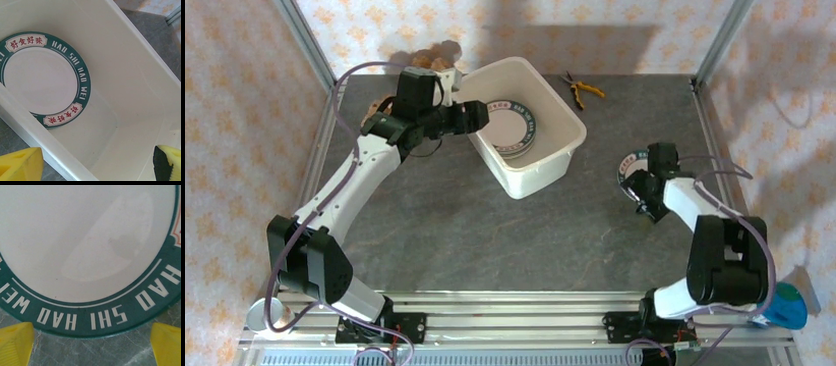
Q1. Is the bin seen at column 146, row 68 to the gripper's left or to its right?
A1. Right

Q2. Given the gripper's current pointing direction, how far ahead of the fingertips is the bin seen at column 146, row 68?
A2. 22.4cm

